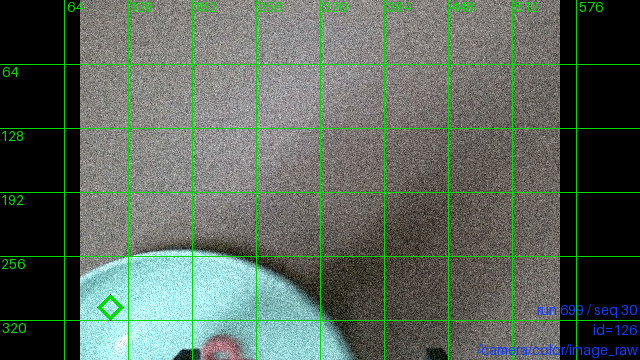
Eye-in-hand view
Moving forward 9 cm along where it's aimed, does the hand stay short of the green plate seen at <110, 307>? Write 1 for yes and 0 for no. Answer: 0
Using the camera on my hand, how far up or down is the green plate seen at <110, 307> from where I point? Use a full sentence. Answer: In the end effector frame, the vertical misalignment between the approach axis and the green plate seen at <110, 307> is 0.1 cm up.
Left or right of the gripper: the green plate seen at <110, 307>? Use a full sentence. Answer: To grasp the green plate seen at <110, 307>, the jaws have to slide left.
